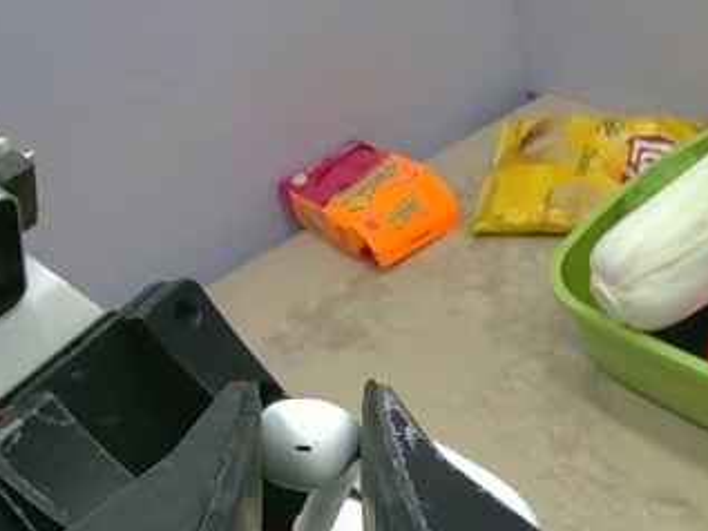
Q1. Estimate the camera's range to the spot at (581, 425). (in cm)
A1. Depth: 60.0 centimetres.

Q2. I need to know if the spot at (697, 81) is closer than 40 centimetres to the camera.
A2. No

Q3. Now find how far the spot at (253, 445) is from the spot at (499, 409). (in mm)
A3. Best guess: 533 millimetres.

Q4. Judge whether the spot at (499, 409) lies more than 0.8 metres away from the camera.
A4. No

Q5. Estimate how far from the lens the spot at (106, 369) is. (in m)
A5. 0.227 metres.

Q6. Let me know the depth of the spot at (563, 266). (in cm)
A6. Roughly 61.8 centimetres from the viewpoint.

